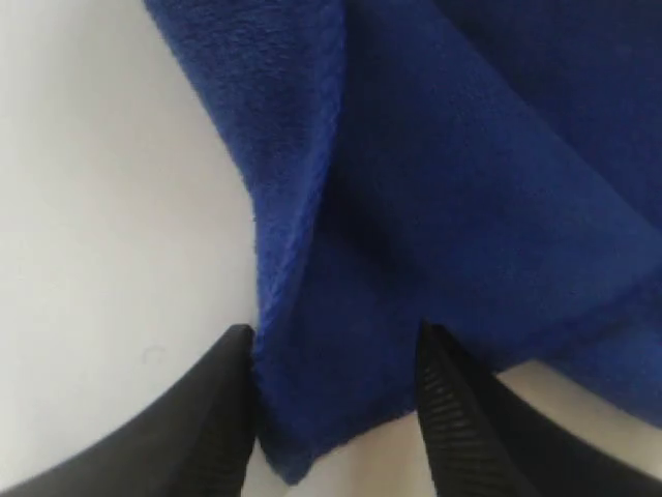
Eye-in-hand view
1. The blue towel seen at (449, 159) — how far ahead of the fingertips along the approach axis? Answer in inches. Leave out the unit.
0.9
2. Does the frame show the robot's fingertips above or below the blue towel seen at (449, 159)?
below
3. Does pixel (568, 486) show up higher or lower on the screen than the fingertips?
lower
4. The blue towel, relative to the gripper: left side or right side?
right
